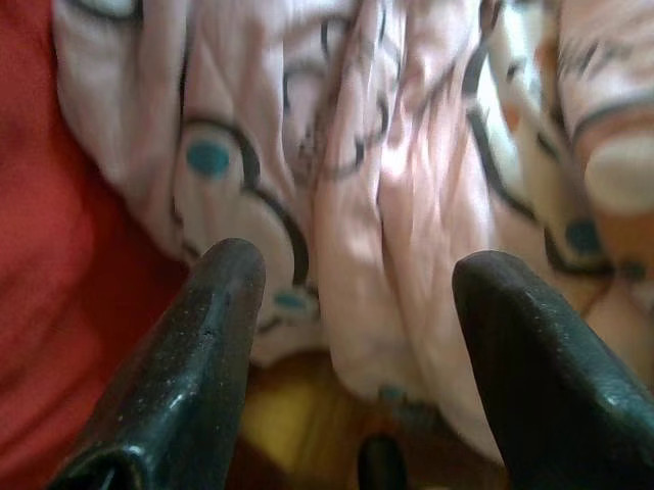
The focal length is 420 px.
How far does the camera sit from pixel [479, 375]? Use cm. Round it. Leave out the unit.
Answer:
9
